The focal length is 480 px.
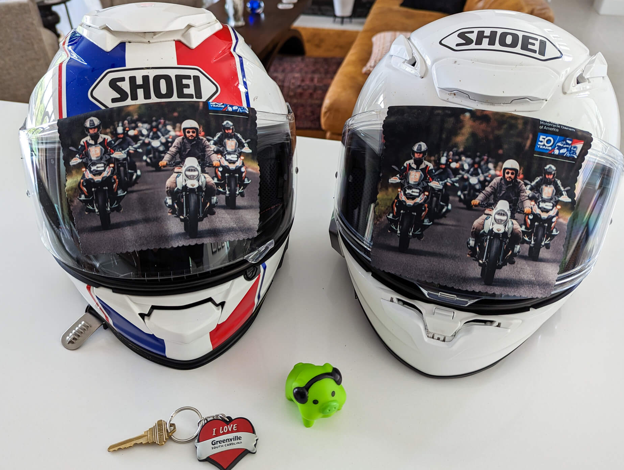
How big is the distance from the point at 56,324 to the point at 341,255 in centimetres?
53

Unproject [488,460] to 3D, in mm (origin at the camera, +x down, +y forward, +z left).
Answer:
(300, 648, -234)

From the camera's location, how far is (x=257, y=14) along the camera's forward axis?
2.81 m

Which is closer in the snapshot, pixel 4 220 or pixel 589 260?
pixel 589 260

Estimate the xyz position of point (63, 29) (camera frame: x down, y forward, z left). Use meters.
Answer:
(-1.57, 3.67, 1.89)

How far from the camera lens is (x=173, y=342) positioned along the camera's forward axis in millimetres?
720

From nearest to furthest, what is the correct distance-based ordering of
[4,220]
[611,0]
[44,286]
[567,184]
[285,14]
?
[567,184] < [44,286] < [4,220] < [285,14] < [611,0]

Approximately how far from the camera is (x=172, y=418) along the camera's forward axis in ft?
2.23

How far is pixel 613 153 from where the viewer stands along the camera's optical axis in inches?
27.8

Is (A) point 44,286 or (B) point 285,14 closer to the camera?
(A) point 44,286

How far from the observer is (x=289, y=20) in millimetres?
2732

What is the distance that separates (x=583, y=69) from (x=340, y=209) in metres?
0.41

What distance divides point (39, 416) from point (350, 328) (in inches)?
18.9

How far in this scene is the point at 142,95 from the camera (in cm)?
69

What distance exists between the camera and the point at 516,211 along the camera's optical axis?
2.05 feet

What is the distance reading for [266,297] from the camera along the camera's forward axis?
0.87 meters

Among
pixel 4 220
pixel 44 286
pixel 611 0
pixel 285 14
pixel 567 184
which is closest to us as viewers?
pixel 567 184

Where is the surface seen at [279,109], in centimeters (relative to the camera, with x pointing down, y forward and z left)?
(-21, 82, 6)

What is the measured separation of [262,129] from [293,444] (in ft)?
1.52

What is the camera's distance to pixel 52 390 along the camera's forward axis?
71 centimetres

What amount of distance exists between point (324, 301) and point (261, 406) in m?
0.24

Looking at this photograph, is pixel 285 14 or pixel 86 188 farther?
pixel 285 14

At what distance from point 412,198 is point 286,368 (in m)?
0.33
